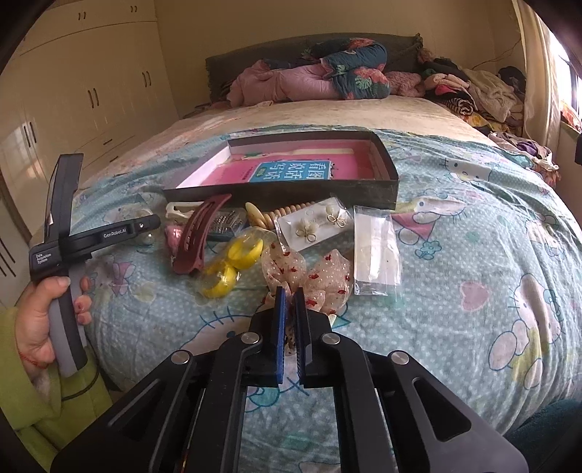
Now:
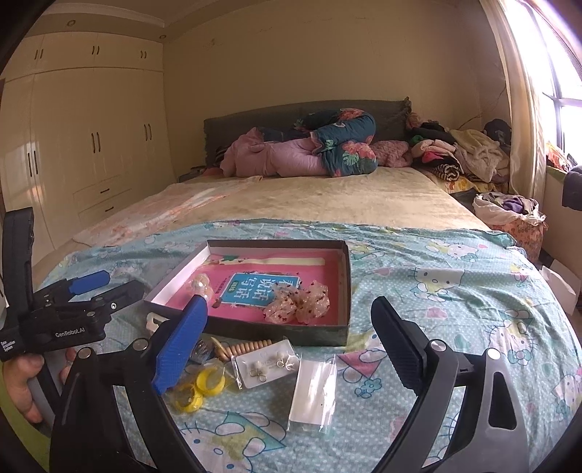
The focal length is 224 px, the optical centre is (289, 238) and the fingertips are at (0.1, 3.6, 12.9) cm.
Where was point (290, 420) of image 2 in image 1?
[356, 281]
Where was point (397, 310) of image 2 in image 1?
[437, 187]
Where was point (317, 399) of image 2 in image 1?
[382, 253]
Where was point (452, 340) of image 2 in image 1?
[495, 217]
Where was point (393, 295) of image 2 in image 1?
[429, 176]
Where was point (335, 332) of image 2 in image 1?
[386, 189]
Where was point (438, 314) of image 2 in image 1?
[475, 195]
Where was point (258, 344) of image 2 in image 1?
[301, 205]
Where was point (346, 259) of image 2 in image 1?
[376, 146]
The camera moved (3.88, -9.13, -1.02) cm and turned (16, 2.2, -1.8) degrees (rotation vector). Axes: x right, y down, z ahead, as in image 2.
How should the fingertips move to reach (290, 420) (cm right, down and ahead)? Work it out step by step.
In image 1: (356, 281)
Lens distortion: too large to triangulate
Estimated depth ~ 15.2 cm
Right of the camera ~ 0.1 cm
Down from the camera ~ 16.4 cm
Offset = (right, down, depth) - fingertips = (0.1, 16.4, 15.2) - (0.1, 3.6, 12.9) = (0.0, 12.8, 2.3) cm
Between the fingers? no
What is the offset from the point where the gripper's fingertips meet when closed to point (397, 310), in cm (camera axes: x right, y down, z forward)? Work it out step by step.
In image 1: (437, 187)
Lens distortion: too large to triangulate
Estimated depth ~ 27.2 cm
Right of the camera ~ 15.1 cm
Down from the camera ~ 10.0 cm
Offset = (right, down, depth) - fingertips = (15.1, 10.0, 27.2) - (0.1, 3.6, 12.9) = (15.0, 6.4, 14.3) cm
Between the fingers? no
